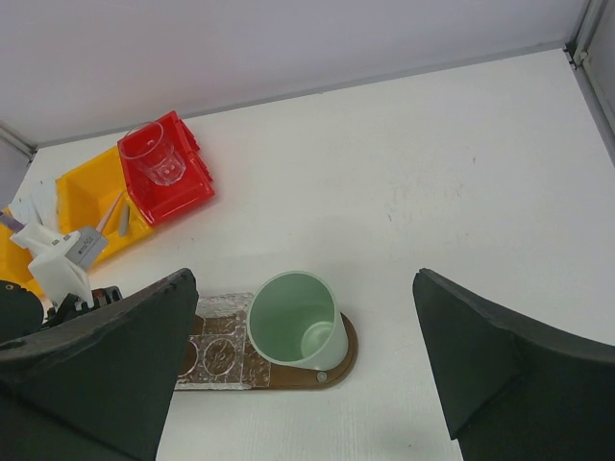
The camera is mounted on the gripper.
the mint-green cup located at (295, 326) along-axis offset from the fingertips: 10.9 centimeters
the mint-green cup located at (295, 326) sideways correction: left 1.4 centimeters
